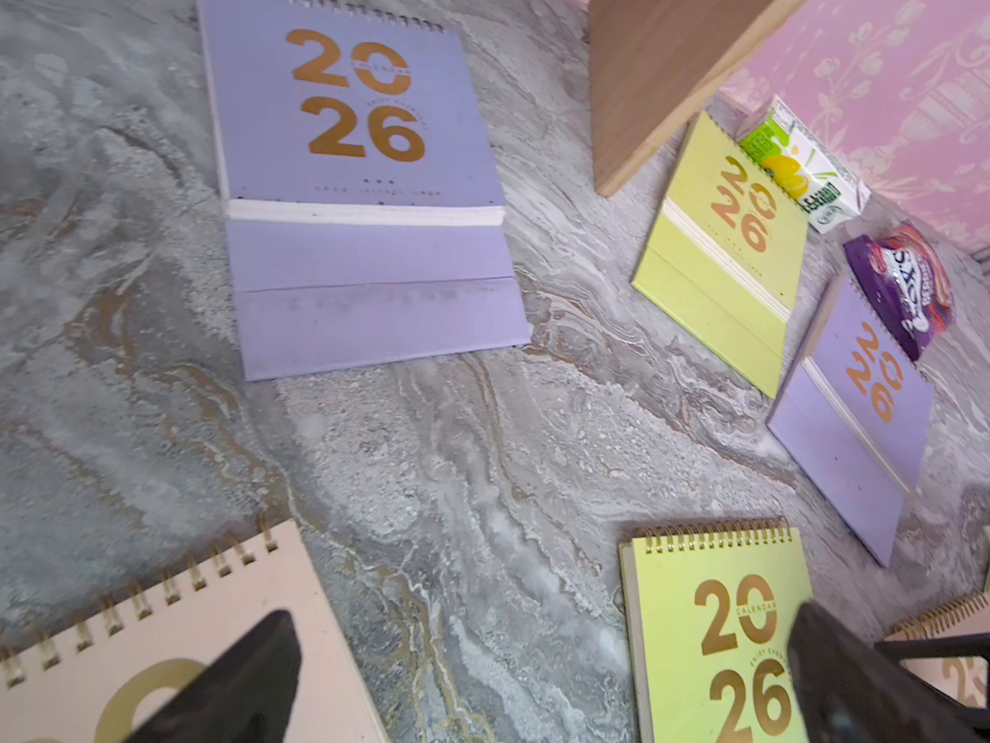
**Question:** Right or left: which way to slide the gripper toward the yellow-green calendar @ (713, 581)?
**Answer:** right

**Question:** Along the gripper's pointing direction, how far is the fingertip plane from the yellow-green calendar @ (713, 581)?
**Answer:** ~14.7 cm

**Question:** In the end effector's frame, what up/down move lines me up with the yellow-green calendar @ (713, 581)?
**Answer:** down: 16.7 cm

